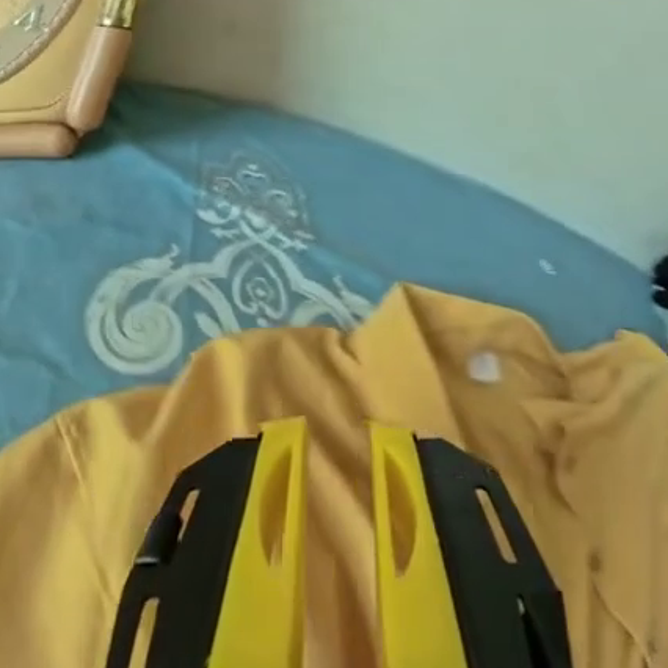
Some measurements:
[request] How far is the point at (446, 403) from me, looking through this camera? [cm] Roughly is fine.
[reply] 32
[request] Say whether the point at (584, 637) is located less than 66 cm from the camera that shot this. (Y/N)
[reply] Y.
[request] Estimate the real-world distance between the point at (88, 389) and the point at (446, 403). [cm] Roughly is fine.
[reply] 25
